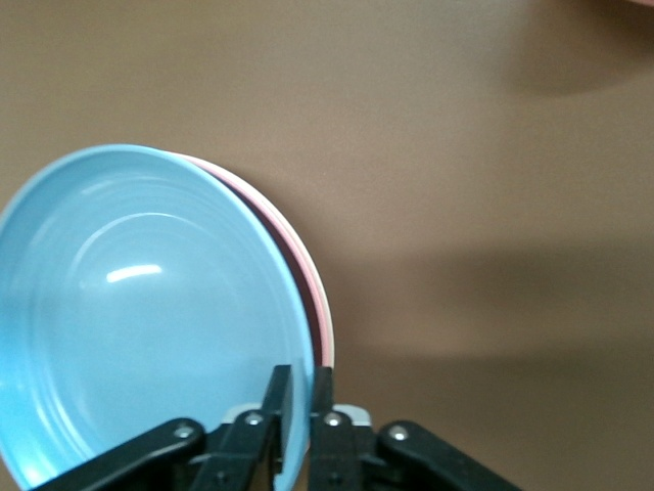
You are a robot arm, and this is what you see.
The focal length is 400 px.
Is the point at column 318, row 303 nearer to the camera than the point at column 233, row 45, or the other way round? The point at column 318, row 303.
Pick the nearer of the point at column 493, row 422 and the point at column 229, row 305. The point at column 229, row 305.
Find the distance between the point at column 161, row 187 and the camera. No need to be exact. 18 centimeters.
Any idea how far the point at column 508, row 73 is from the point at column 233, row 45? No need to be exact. 14 centimeters.
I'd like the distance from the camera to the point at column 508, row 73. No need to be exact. 19 centimeters.
